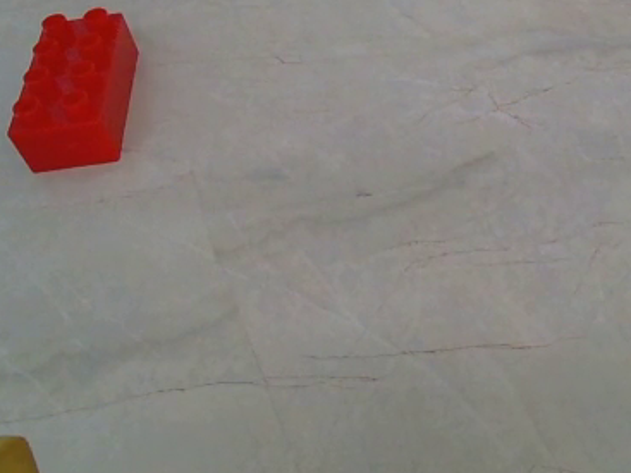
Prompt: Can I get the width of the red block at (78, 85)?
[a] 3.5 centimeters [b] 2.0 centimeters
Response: [a]

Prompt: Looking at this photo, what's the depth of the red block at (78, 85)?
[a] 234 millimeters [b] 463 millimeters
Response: [a]

